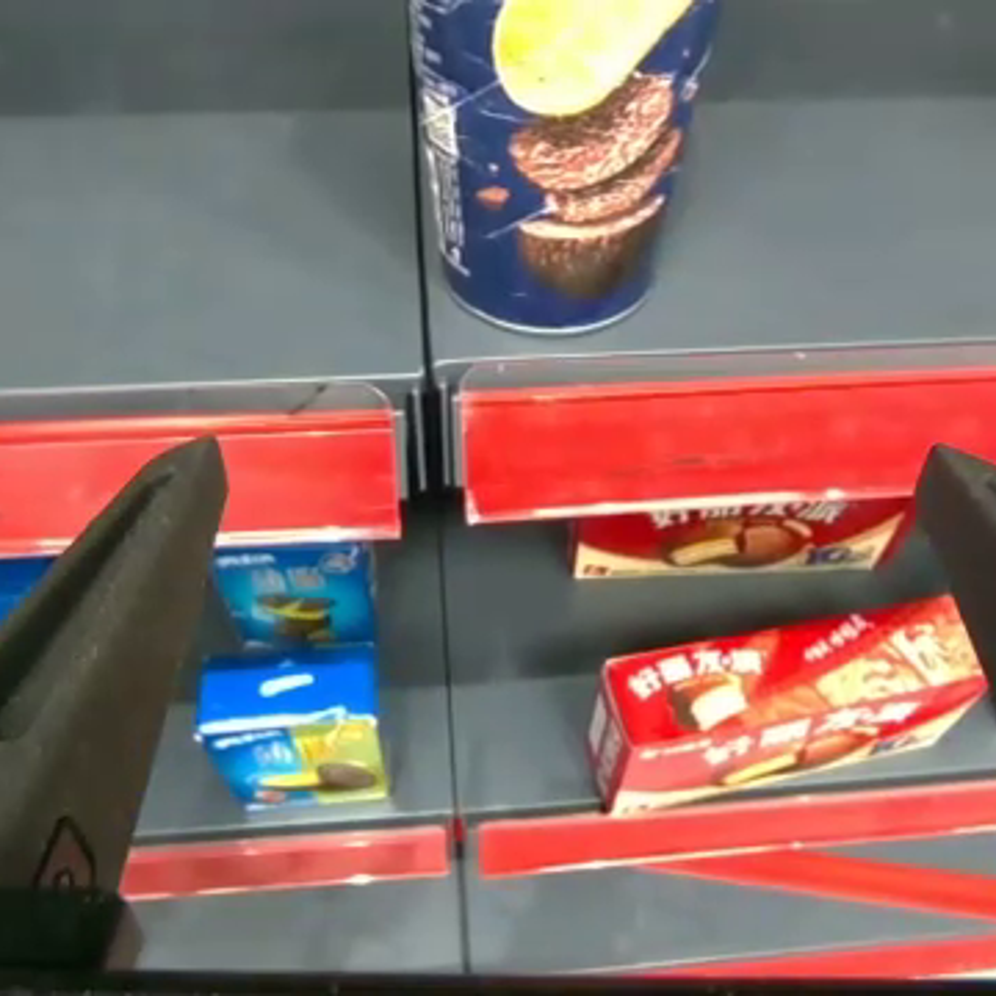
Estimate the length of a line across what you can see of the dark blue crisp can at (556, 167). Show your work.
Real size ~ 6.5 cm
Edge pixels: (427, 167), (676, 167)
Apparent size = 676 - 427 = 249 px
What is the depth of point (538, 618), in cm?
60.5
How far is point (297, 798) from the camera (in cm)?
51.8
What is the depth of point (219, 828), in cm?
52.2
